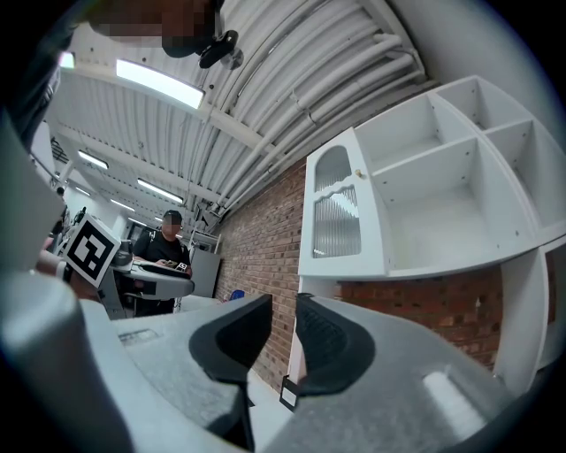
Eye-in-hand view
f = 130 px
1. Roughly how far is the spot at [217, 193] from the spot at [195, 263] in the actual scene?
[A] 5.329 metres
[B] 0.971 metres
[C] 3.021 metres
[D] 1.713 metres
D
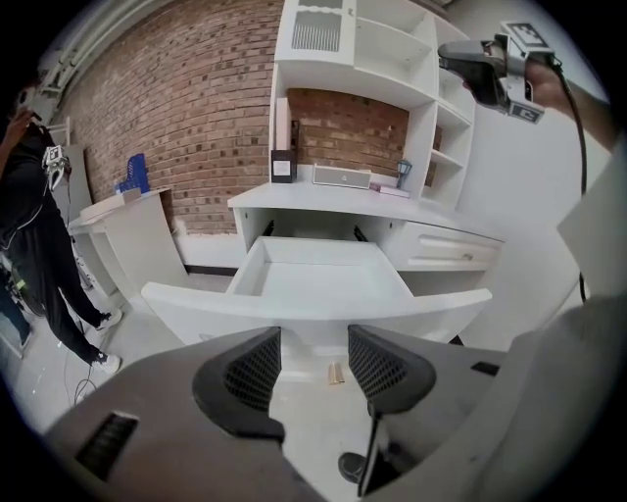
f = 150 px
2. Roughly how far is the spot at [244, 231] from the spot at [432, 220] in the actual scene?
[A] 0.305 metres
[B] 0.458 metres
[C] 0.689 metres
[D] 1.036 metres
B
